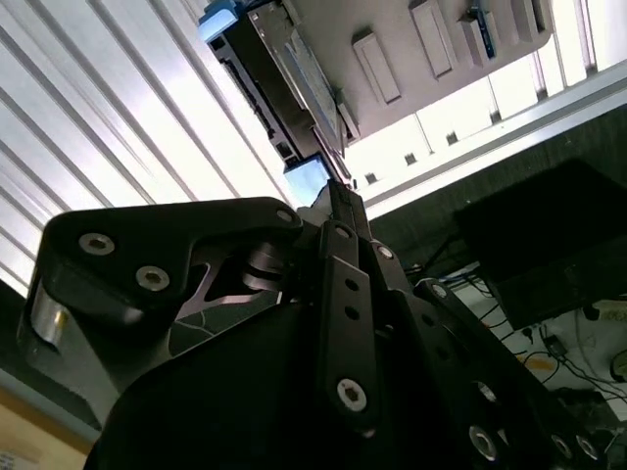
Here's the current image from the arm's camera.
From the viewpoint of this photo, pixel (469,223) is 50.2 in away.
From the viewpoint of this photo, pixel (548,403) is 3.5 in away.
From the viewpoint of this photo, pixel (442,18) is 10.9 in away.
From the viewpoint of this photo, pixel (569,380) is 65.9 in away.
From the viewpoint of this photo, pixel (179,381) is 2.4 in away.
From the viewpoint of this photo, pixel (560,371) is 64.7 in away.
